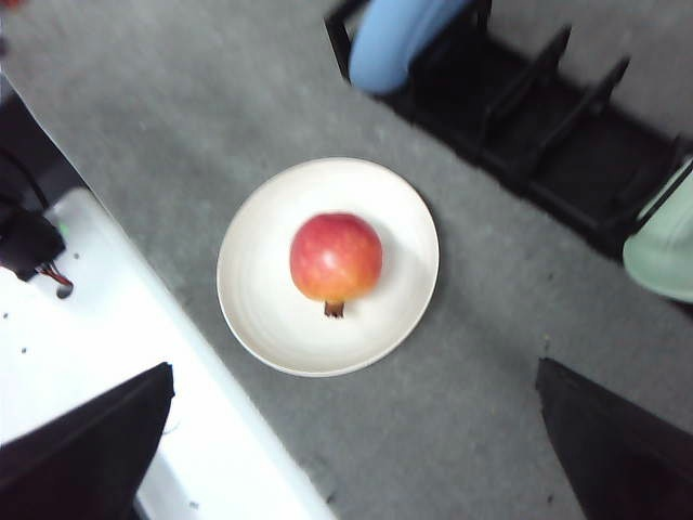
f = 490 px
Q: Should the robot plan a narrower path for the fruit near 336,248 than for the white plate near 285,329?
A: yes
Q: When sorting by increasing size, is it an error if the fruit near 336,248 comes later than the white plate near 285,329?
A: yes
